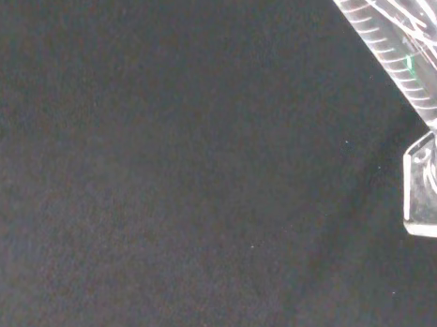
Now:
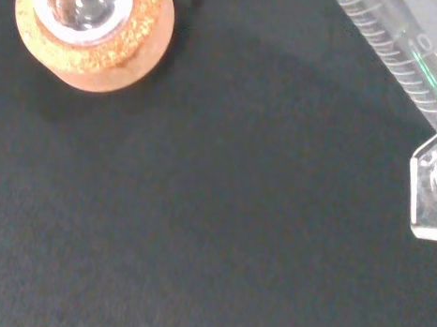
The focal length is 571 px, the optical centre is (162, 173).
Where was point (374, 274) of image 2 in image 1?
[332, 67]
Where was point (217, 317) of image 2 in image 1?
[175, 122]
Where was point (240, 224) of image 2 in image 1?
[197, 21]
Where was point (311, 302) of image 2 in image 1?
[271, 99]
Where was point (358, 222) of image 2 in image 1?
[318, 13]
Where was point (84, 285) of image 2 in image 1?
[23, 98]
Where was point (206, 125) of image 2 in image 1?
out of view
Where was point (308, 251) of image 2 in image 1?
[267, 47]
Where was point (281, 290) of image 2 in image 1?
[241, 90]
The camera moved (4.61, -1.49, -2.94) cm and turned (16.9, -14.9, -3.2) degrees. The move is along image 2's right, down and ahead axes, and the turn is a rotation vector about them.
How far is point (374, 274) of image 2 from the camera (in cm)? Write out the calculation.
Match in image 1: (332, 67)
Lens distortion: small
Corrected for the turn = (332, 67) rotated by (-16.9, 14.9, 3.2) degrees = (512, 251)
Shift in x = 512 - 374 = 138 px
Pixels from centre = 512 - 162 = 350 px
Depth = (focal length × move right - pixels from centre × move ahead) / shift = (571 × 4.61 - 350 × (-2.94)) / 138 = (2632.31 - (-1029)) / 138 = 3661.31 / 138 = 26.5 cm
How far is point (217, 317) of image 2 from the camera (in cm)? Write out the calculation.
Match in image 1: (175, 122)
Lens distortion: small
Corrected for the turn = (175, 122) rotated by (-16.9, 14.9, 3.2) degrees = (329, 300)
Shift in x = 329 - 217 = 112 px
Pixels from centre = 329 - 162 = 167 px
Depth = (focal length × move right - pixels from centre × move ahead) / shift = (571 × 4.61 - 167 × (-2.94)) / 112 = (2632.31 - (-490.98)) / 112 = 3123.29 / 112 = 27.9 cm
